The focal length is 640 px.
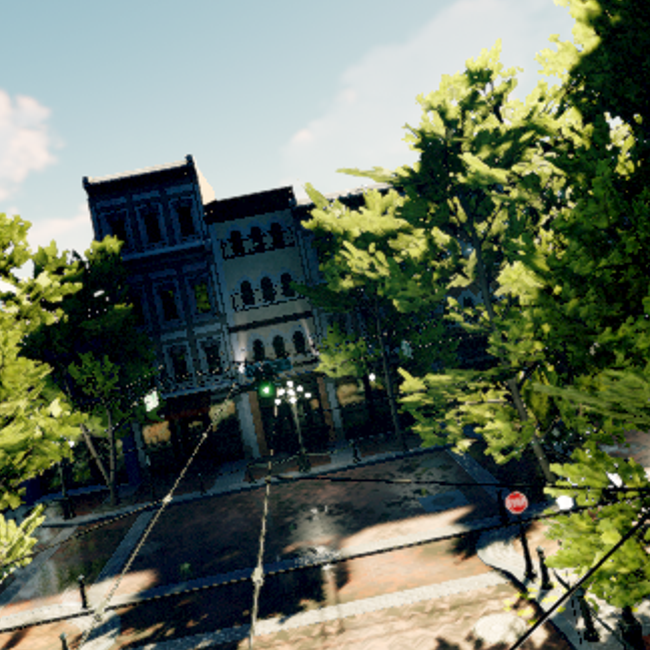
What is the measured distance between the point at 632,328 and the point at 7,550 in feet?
41.6

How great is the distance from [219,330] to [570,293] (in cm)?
2412

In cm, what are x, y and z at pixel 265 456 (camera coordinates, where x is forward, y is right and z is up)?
(3045, -282, -605)

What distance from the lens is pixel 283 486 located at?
25611 mm

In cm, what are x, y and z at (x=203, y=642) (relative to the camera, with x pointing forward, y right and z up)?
(1492, -276, -711)

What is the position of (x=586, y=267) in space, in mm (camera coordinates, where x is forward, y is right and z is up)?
(6762, 2705, 614)

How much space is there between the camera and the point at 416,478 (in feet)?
77.1

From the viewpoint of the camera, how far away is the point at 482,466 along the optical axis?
23389mm

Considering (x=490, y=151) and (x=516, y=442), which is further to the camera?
(x=516, y=442)

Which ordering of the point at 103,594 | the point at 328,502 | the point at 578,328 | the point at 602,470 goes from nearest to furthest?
the point at 578,328, the point at 602,470, the point at 103,594, the point at 328,502

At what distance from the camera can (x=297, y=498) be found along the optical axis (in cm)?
2380

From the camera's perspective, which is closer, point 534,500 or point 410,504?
point 534,500

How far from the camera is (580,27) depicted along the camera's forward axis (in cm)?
762

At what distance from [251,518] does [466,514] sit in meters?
7.48

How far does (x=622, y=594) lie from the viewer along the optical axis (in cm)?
812

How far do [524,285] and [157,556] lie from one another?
1630cm

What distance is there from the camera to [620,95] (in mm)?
7631

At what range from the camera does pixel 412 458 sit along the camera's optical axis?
85.4ft

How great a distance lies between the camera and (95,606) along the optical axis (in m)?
17.8

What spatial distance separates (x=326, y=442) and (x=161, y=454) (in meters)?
7.77

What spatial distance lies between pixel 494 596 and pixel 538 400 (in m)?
4.38

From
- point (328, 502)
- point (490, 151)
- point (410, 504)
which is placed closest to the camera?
point (490, 151)

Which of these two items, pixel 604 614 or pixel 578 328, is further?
pixel 604 614
